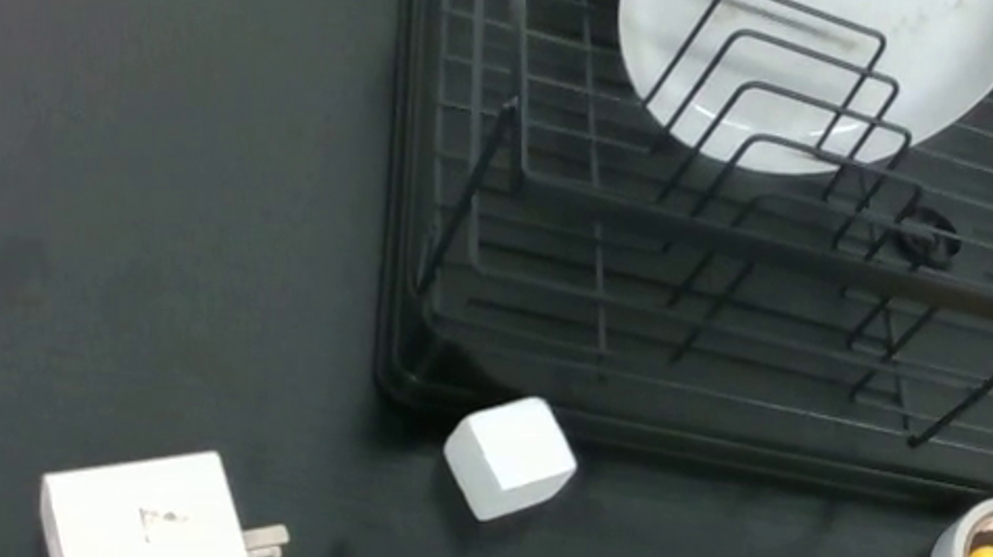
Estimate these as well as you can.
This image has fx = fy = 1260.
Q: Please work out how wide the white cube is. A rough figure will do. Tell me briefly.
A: Just about 2 inches.
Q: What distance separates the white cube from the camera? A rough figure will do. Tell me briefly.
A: The white cube sits about 18 inches away.
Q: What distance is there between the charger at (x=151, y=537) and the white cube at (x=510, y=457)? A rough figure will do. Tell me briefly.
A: It's about 5 inches.
